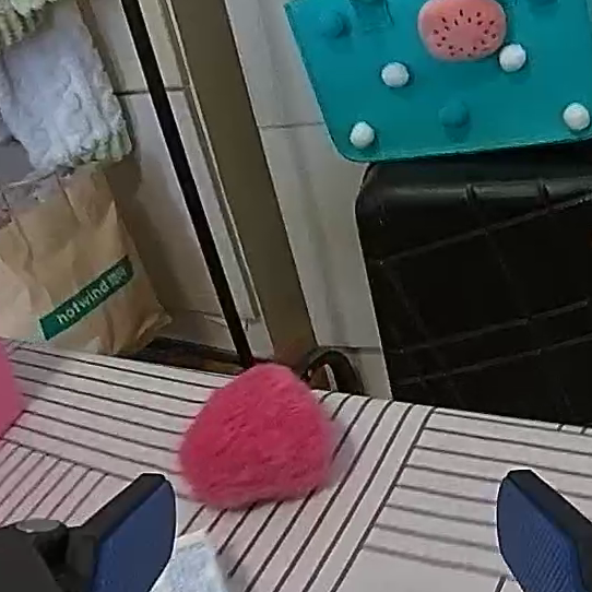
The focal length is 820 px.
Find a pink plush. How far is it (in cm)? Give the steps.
Location: (256, 439)
Edge pixels: (179, 447), (330, 422)
Apparent span = √((330 - 179)² + (447 - 422)²) = 153 px
Actual span ≈ 6.0 cm
Depth = focal length × actual span / apparent span = 820 × 6.0 / 153 = 32.2 cm
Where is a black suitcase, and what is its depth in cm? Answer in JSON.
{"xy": [529, 282], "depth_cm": 82.1}
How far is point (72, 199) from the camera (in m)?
1.21
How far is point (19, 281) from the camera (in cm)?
114.3
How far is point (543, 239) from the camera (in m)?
0.79
